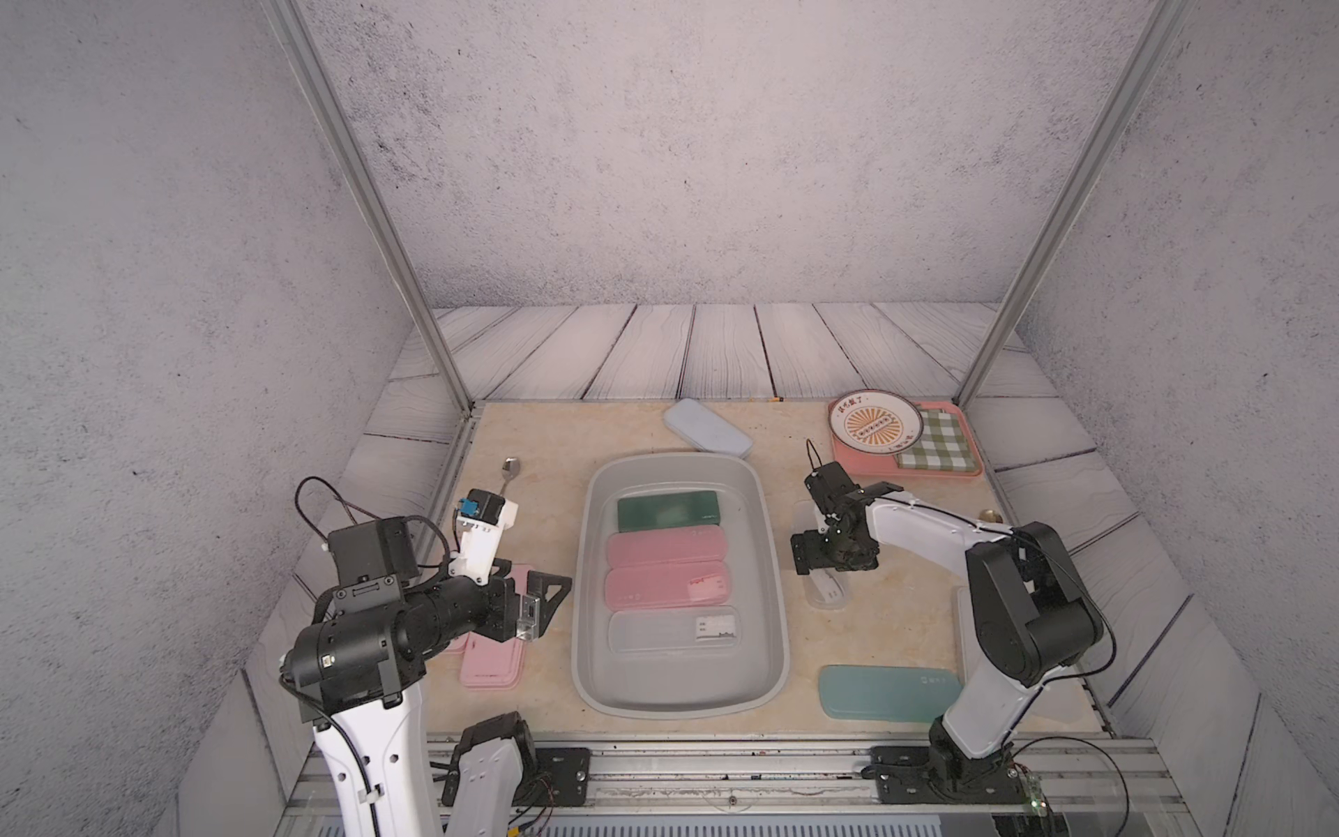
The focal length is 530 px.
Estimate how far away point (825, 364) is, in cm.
119.7
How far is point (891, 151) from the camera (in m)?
0.86
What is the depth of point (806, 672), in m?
0.85
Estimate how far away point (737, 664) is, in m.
0.84
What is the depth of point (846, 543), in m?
0.78
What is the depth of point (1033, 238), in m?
0.97
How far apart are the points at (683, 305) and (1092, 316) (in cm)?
71.3
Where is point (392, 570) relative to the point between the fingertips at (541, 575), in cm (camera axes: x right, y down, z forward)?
-8.3, -4.8, -17.1
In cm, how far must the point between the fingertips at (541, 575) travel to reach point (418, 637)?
21.6
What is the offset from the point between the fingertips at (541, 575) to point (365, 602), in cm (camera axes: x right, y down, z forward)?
-9.4, -2.8, -19.3
